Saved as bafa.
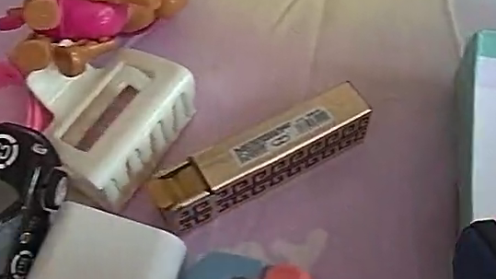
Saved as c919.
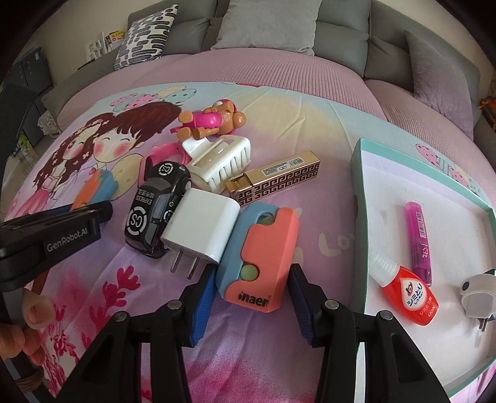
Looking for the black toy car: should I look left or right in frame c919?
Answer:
left
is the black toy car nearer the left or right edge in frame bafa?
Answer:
left
